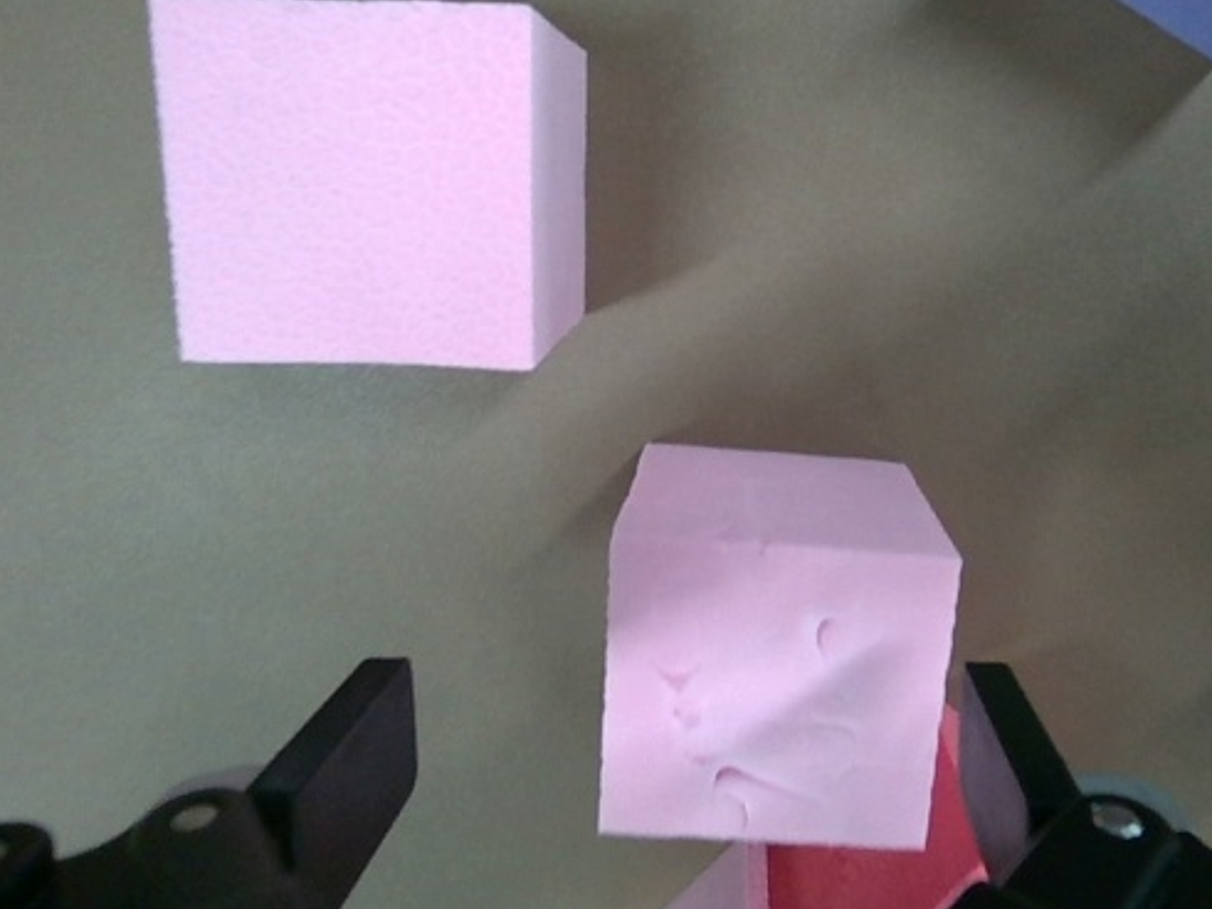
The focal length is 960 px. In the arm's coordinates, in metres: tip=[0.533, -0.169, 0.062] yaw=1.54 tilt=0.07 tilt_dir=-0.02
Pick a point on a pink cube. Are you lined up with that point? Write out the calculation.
Pink cube: pixel (776, 658)
Where the gripper would land: (687, 704)
Offset right in the picture: about 0.016 m
Offset up in the picture: about 0.008 m
Picture right, in the arm's axes = (cos(yaw), sin(yaw)) = (cos(1.54), sin(1.54)) = (0.031, 1.000)
Picture up, in the arm's axes = (-sin(yaw), cos(yaw)) = (-1.000, 0.031)
Move = offset right * picture right + offset up * picture up = 0.016 * (0.031, 1.000) + 0.008 * (-1.000, 0.031) = (-0.008, 0.016) m
Target = tip + move = (0.533, -0.169) + (-0.008, 0.016) = (0.525, -0.153) m
Distance to move = sqrt((-0.008)^2 + 0.016^2) = 0.018 m
Lined up (within 0.02 m)? 0.018 < 0.02, so yes
